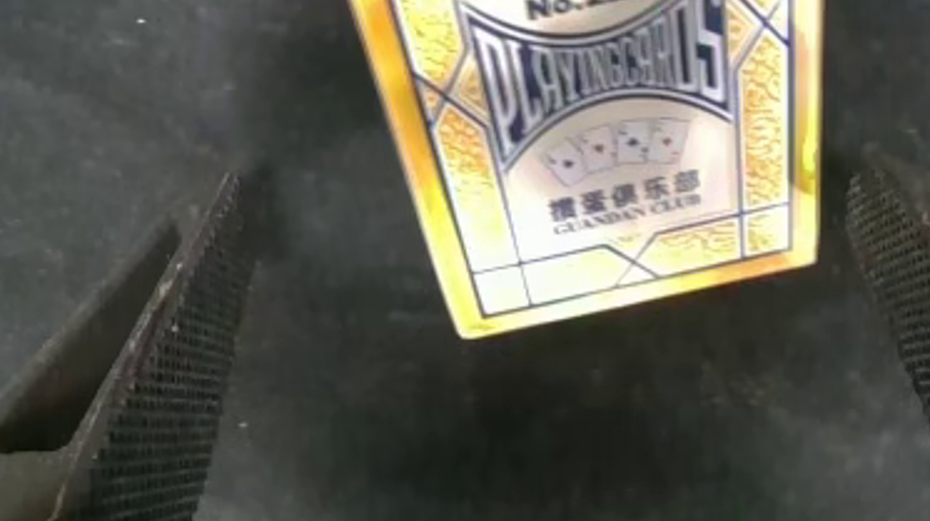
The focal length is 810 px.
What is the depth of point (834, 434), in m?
0.179
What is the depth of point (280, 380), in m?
0.153
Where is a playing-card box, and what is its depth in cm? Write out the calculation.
Position in the image: (574, 21)
Edges: (367, 54), (819, 54)
Size in the image = 819 - 367 = 452 px
Actual size: about 6.0 cm
Depth = focal length * actual size / size in the image = 810 * 6.0 / 452 = 10.8 cm
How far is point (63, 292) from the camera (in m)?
0.138
